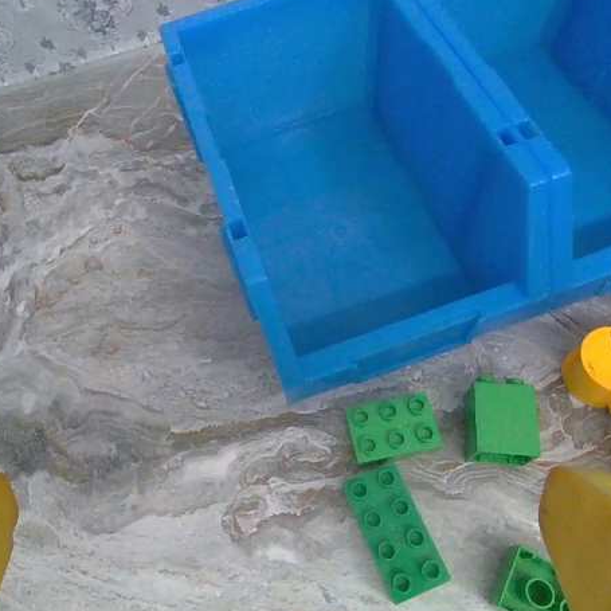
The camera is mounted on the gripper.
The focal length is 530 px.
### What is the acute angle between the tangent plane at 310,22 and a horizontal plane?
around 88 degrees

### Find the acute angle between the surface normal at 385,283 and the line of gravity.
around 1 degree

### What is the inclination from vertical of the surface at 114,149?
around 90 degrees

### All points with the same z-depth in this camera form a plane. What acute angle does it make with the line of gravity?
around 64 degrees

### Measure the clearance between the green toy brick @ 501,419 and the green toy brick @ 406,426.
around 0.5 inches

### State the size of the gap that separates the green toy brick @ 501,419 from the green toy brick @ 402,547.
around 1.5 inches

